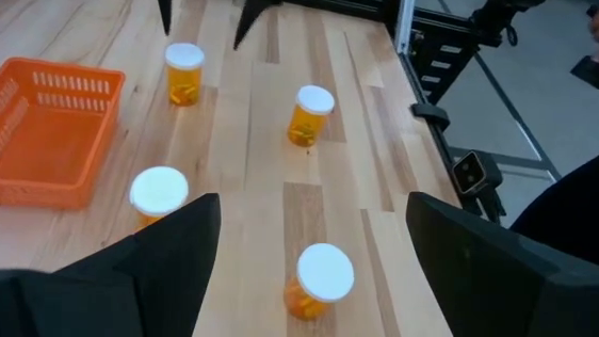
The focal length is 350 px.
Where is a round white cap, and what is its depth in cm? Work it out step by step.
Pixel: (316, 100)
Endpoints: (298, 91), (332, 108)
Span in the image = sqrt((332 - 298)**2 + (108 - 91)**2) = 38 px
True span ~ 4.4 cm
Depth = focal length * true span / span in the image = 350 * 4.4 / 38 = 40.5 cm
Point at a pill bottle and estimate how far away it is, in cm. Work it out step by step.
Pixel: (320, 285)
Endpoints: (297, 273), (345, 295)
Span in the image = sqrt((345 - 297)**2 + (295 - 273)**2) = 53 px
True span ~ 4.0 cm
Depth = focal length * true span / span in the image = 350 * 4.0 / 53 = 26.4 cm
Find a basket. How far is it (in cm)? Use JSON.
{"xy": [26, 143], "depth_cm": 34.8}
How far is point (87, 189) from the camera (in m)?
0.31
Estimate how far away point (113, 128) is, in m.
0.38
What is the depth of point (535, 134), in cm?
209.3
